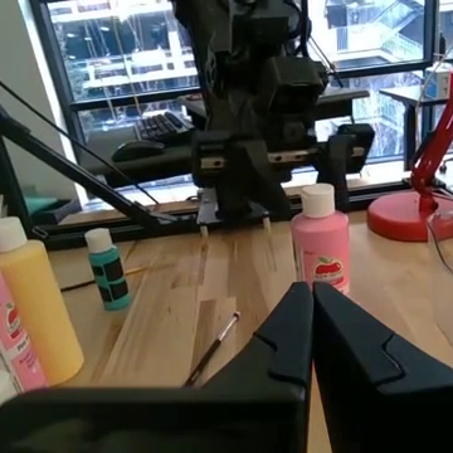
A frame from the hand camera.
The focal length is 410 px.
If the image were cropped to keep only x >= width / 2, would the yellow bottle at (19,257) be cut out?
=> yes
To grab the yellow bottle at (19,257), should the gripper move toward the left or right side of the image?
=> left
